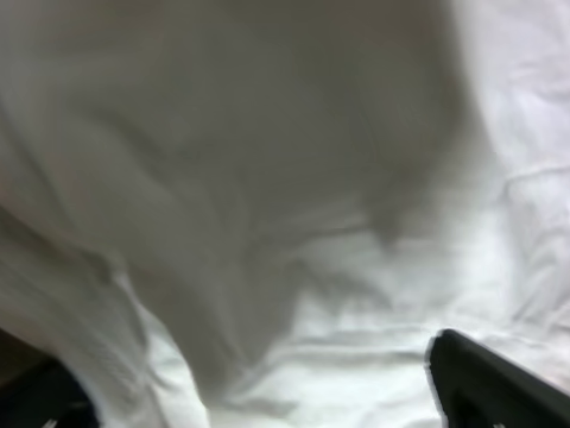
1. Give me the depth of the cloth at <280, 178>.
around 9.8 cm
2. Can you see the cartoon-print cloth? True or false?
false
